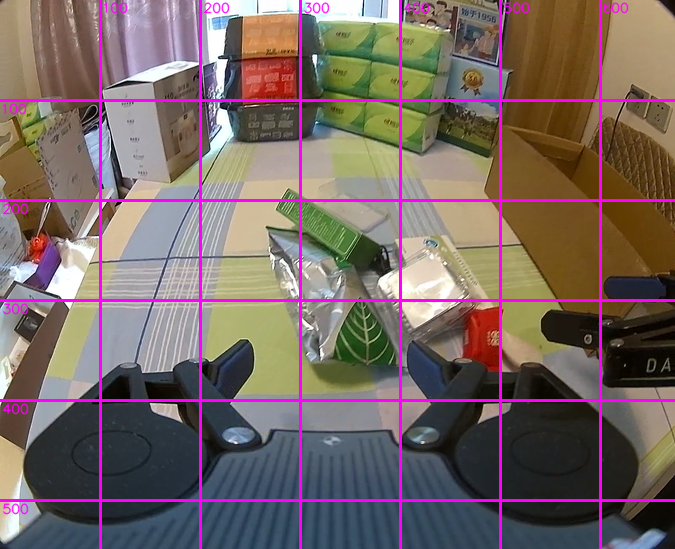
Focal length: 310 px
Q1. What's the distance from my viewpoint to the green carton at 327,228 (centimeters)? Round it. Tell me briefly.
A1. 32 centimetres.

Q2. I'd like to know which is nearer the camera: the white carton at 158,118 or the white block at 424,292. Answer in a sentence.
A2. It's the white block.

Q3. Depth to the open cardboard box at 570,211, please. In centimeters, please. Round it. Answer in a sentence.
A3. I'd say 29 centimetres.

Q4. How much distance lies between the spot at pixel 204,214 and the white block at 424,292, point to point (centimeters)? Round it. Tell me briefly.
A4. Best guess: 31 centimetres.

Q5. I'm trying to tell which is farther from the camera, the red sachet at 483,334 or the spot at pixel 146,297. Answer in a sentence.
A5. The spot at pixel 146,297 sits farther back.

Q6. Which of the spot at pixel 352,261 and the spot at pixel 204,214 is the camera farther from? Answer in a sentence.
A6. The spot at pixel 204,214 lies farther out.

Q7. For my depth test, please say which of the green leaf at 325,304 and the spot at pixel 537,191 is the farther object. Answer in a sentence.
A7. The spot at pixel 537,191 sits farther back.

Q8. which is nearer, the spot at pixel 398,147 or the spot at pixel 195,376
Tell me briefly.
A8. The spot at pixel 195,376, it seems.

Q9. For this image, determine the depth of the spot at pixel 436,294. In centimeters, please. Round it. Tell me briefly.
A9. 26 centimetres.

